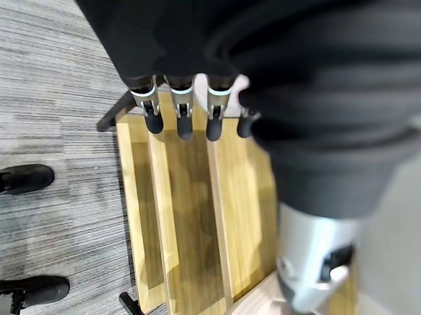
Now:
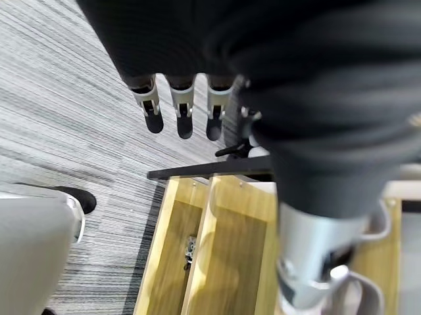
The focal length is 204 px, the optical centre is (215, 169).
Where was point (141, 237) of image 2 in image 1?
[117, 188]
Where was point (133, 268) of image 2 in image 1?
[122, 217]
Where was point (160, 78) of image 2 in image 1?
[63, 12]
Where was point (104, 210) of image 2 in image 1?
[67, 176]
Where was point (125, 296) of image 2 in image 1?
[124, 241]
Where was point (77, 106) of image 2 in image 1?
out of view
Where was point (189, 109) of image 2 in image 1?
on the gripper
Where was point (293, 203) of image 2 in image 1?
on the gripper
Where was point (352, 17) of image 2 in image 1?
on the gripper
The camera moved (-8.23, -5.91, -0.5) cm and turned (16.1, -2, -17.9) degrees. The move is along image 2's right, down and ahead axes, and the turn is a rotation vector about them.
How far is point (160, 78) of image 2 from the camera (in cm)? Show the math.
Match in image 1: (63, 12)
Lens distortion: too large to triangulate
Depth ≈ 65.8 cm
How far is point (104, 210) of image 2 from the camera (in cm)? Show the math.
Match in image 1: (67, 176)
Lens distortion: small
Corrected for the turn = (67, 176) rotated by (-16.1, 2, 17.9) degrees = (71, 188)
Shift in x = 71 - 104 = -33 px
Pixels from centre = 71 - 215 = -144 px
Depth = (focal length · move right - pixels from centre · move ahead) / shift = (204 · (-8.23) - (-144) · (-0.5)) / (-33) = (-1678.92 - 72) / (-33) = -1750.92 / (-33) = 53.1 cm
